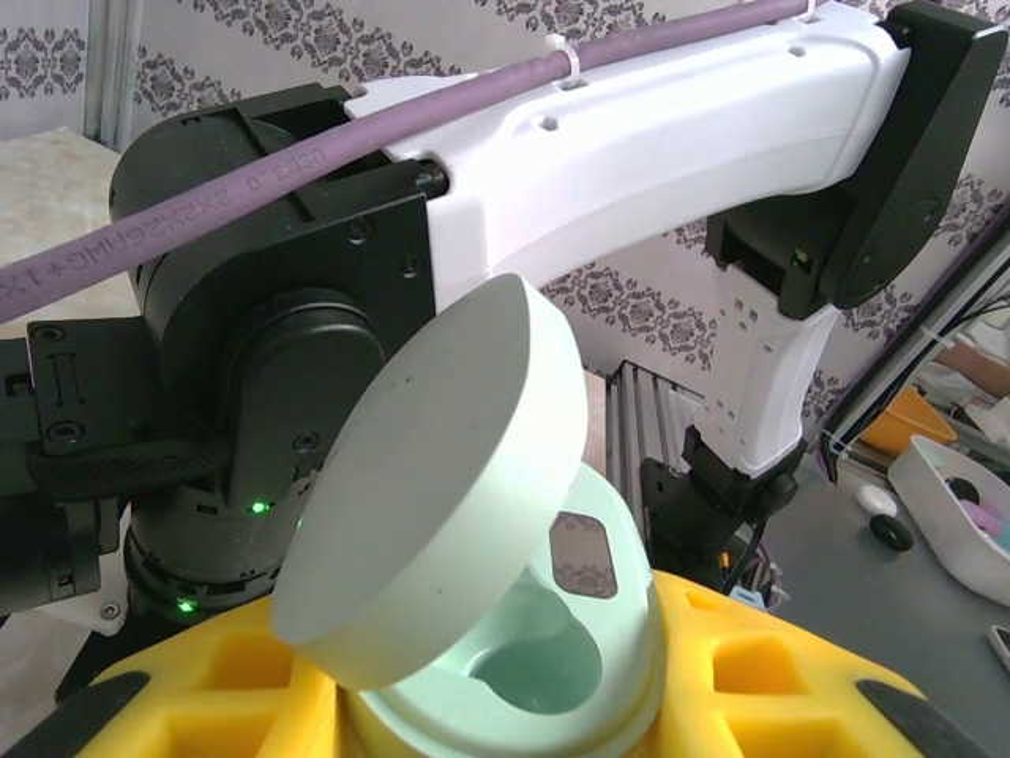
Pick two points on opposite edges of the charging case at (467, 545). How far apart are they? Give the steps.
Physical size ≈ 5.1 cm
Edges: (272, 611), (618, 496)
Size in the image = √((618 − 272)² + (611 − 496)²) = 365 px
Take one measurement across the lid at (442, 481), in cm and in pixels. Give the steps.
Physical size ≈ 5.0 cm
Edges: (310, 657), (565, 321)
Size in the image = √((565 − 310)² + (657 − 321)²) = 422 px
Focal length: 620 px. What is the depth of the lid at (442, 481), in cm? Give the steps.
Distance = focal length × physical size / size in the image = 620 × 5.0 / 422 = 7.3 cm
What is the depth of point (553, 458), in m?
0.067
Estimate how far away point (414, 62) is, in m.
0.695
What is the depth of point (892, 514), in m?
0.760
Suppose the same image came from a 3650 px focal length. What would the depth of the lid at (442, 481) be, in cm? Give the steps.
Distance = focal length × physical size / size in the image = 3650 × 5.0 / 422 = 43.2 cm
